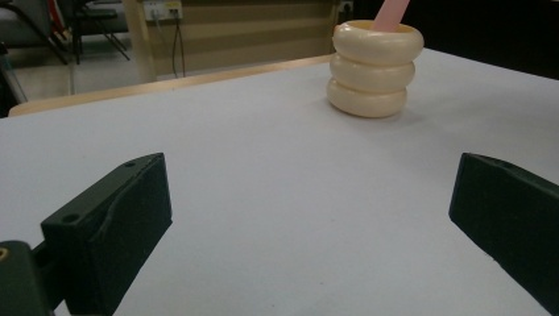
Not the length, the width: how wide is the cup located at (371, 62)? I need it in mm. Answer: approximately 98 millimeters
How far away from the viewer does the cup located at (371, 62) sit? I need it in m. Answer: approximately 0.317 meters
